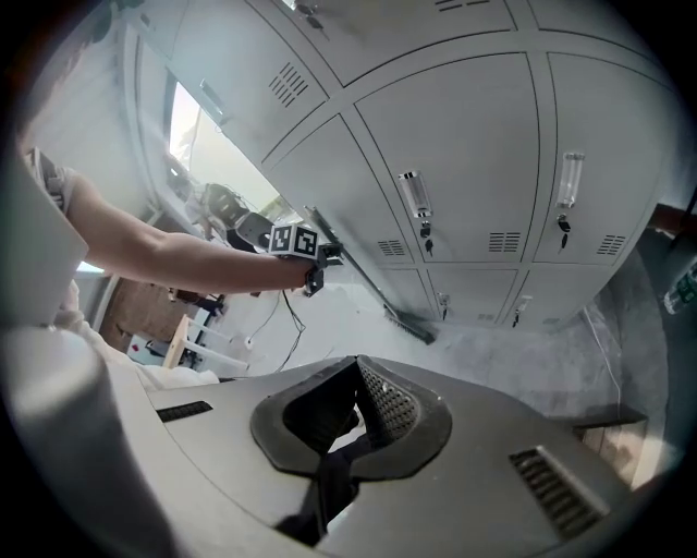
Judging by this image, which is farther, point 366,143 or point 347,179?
point 347,179

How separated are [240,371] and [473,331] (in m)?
2.188

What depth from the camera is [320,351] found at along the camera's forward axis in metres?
1.184

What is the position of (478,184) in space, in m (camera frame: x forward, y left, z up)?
(0.224, -0.219, 0.164)

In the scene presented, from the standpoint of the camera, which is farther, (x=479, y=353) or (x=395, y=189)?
(x=479, y=353)

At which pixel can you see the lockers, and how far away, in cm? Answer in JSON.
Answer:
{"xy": [467, 152], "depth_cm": 19.1}

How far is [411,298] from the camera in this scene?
67.6cm

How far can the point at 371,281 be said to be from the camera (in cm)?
66.7

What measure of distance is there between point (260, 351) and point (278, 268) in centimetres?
170.1

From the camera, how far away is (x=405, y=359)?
85.2cm

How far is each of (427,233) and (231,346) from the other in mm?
2699

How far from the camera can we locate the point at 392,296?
0.738m

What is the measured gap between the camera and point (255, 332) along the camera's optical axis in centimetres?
181.6

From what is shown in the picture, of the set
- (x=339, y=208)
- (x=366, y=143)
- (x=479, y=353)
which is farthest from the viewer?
(x=479, y=353)

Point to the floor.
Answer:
(512, 359)

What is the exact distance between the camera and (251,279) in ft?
0.903

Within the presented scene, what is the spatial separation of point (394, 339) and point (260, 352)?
1.432m

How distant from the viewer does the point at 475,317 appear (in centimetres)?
60.3

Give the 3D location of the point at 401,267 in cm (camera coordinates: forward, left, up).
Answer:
(51.9, -15.5, 3.6)
